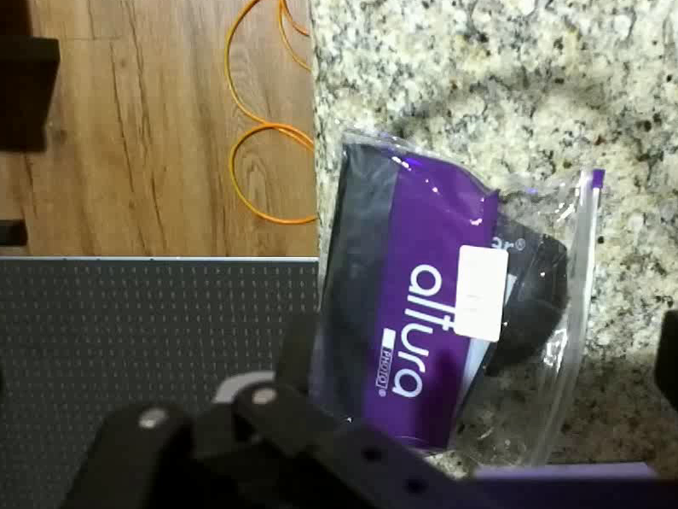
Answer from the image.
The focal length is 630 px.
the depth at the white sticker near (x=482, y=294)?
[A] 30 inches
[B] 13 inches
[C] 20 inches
[B] 13 inches
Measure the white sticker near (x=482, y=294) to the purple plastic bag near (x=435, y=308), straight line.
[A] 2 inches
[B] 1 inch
[B] 1 inch
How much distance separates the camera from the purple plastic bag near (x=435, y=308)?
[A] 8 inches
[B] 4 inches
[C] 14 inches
[C] 14 inches
